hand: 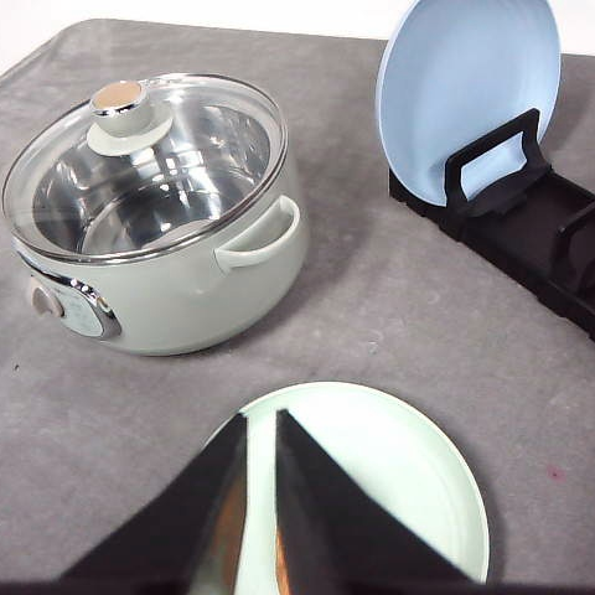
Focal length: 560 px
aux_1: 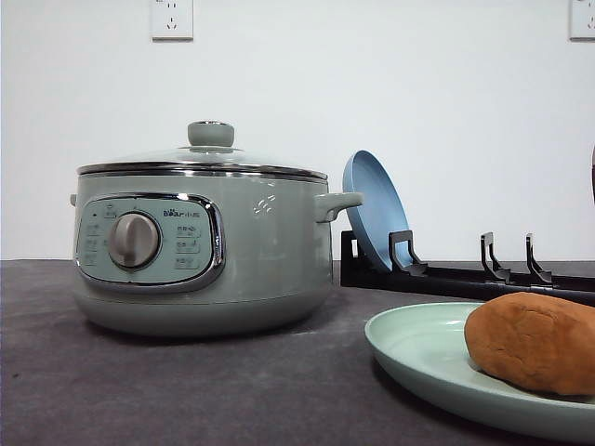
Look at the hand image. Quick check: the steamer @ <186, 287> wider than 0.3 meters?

No

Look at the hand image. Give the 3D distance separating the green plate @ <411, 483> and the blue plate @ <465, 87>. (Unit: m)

0.348 meters

